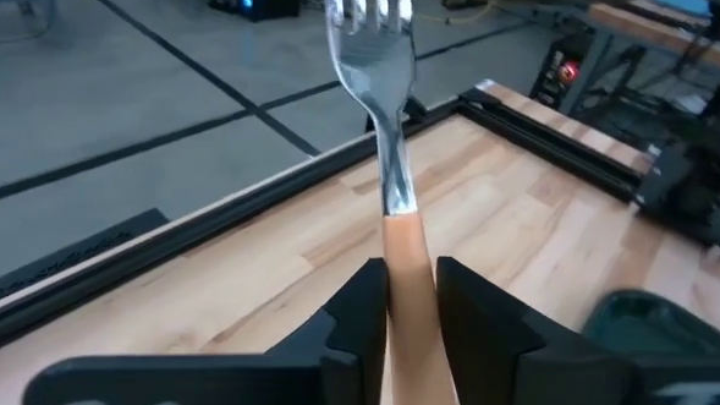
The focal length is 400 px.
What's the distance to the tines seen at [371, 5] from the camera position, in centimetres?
11.2 cm
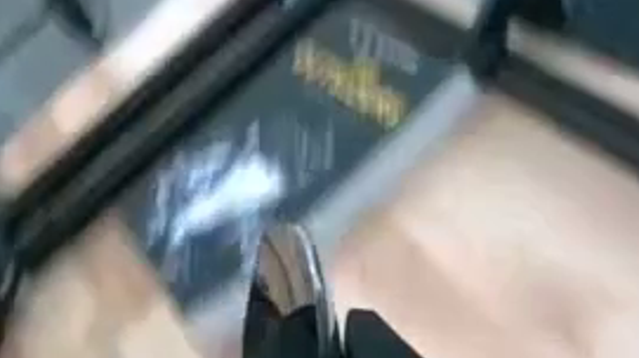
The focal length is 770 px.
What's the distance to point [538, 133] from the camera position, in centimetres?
42.3 cm
